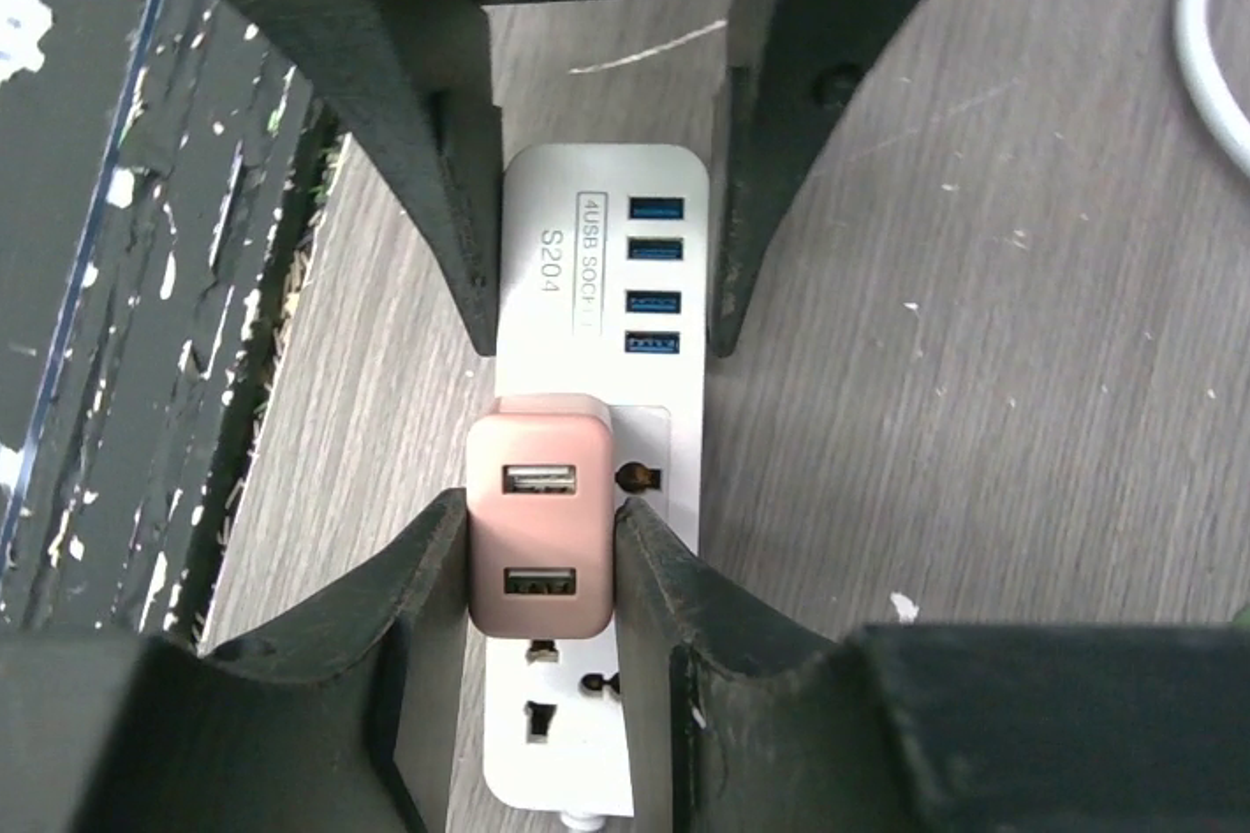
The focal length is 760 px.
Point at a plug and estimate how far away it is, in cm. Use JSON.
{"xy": [539, 446], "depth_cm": 12.8}
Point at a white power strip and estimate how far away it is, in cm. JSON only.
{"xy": [608, 203], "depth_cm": 17.6}
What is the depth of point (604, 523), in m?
0.129
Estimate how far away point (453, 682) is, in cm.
12.6
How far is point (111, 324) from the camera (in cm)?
23.6
